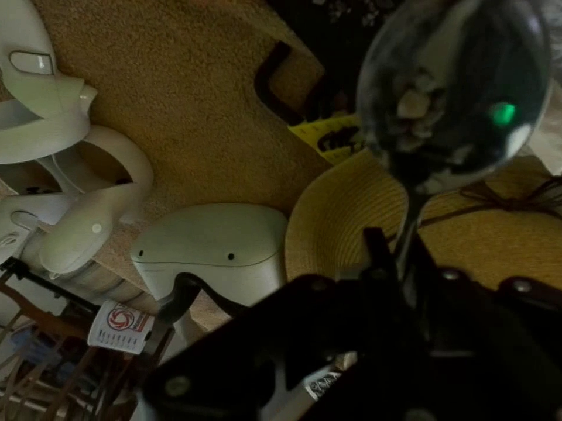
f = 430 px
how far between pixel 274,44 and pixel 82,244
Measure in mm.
245

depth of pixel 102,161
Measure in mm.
443

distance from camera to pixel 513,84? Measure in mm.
115

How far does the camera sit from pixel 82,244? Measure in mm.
395

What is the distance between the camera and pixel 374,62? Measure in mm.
125

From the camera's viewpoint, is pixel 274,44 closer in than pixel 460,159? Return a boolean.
false

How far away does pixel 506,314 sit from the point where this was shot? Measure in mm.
98

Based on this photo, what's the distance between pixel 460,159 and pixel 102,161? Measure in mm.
393

